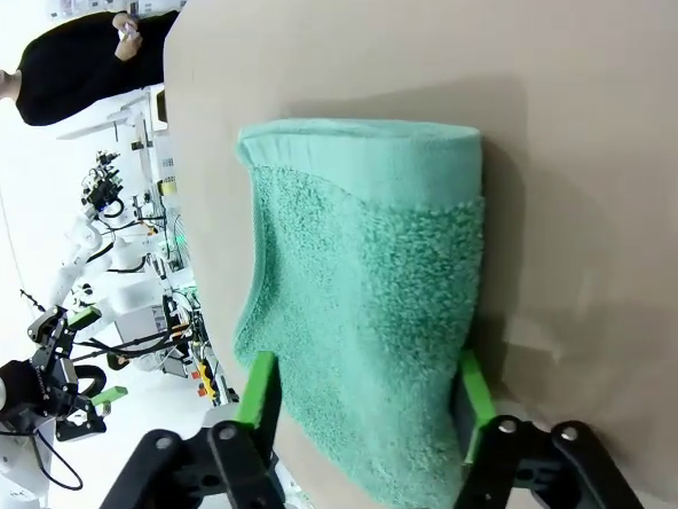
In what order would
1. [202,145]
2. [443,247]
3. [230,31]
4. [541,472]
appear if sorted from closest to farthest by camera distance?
[541,472], [443,247], [230,31], [202,145]

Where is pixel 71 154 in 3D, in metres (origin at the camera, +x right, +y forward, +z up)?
(-2.668, 3.457, 0.995)

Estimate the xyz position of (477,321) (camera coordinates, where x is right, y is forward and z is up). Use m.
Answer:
(0.049, 0.141, -0.024)

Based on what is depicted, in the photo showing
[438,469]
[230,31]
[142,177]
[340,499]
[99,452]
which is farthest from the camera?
[142,177]

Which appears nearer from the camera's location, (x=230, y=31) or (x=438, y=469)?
(x=438, y=469)

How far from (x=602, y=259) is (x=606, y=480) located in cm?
5.6

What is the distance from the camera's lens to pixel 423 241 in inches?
4.38

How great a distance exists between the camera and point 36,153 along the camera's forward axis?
332.4 cm

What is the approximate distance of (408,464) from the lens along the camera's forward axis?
0.450 ft

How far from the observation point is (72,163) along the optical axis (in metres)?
3.490

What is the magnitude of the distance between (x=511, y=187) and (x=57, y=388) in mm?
473

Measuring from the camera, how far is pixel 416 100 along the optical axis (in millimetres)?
141

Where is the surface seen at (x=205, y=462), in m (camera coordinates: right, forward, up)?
(-0.033, 0.091, -0.051)

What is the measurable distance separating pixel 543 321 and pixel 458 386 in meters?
0.034

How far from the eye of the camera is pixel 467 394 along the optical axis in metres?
0.115

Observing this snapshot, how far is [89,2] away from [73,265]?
12.221ft

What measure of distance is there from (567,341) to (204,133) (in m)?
0.422

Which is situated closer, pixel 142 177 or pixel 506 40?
pixel 506 40

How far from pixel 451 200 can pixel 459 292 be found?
2.8cm

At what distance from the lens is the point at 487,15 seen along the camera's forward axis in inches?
4.08

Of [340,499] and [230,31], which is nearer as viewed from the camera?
[230,31]

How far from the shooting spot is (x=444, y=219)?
109mm

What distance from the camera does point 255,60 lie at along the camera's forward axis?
26.1 cm
